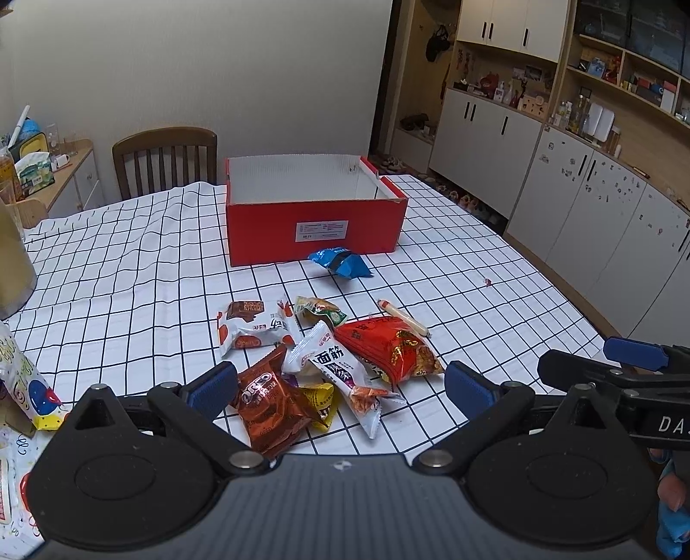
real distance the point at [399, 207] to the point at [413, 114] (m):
2.992
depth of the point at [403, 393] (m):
0.337
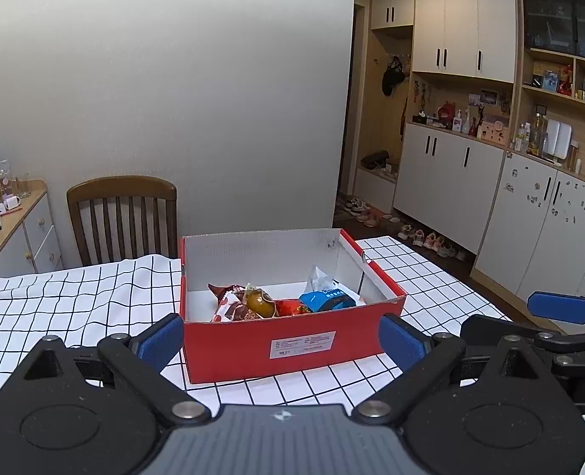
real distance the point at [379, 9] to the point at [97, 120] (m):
2.703
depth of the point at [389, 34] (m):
2.509
